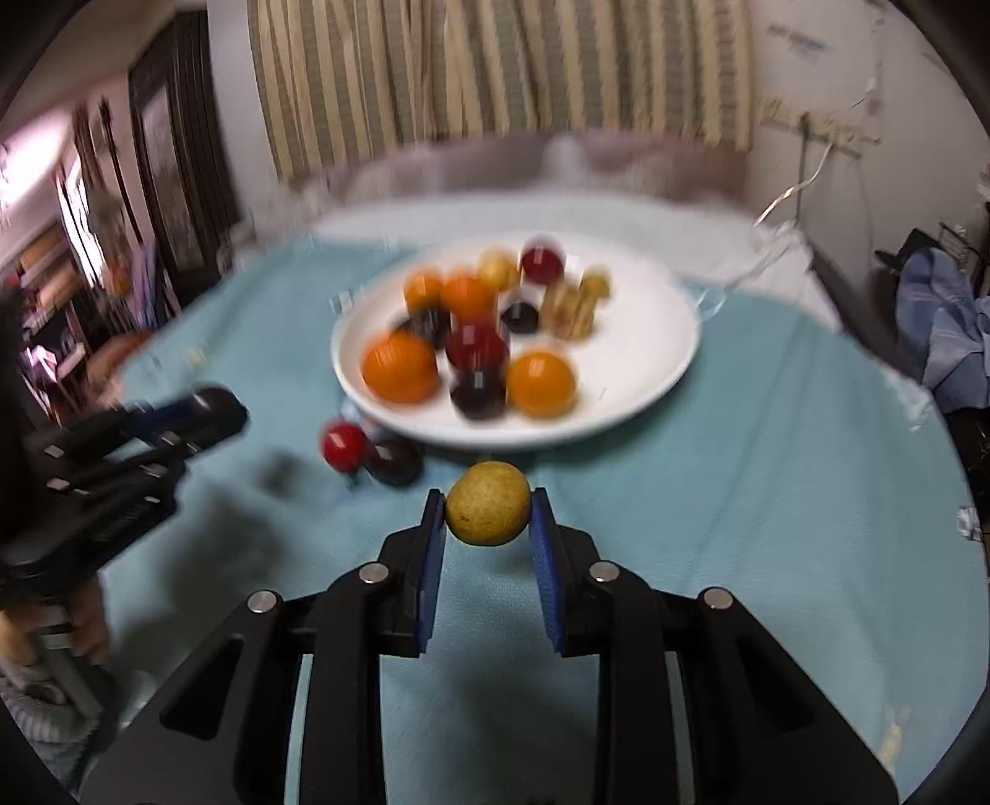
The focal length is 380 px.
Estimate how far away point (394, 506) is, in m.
0.190
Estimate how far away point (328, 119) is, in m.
0.861
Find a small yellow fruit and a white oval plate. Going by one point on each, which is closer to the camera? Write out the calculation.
Small yellow fruit: pixel (489, 498), depth: about 11.2 cm
White oval plate: pixel (641, 347), depth: about 24.3 cm
Comparison: 11.2 < 24.3
Closer to the camera: small yellow fruit
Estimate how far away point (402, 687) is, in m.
0.121
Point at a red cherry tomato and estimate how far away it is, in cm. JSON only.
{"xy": [345, 439], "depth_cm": 20.2}
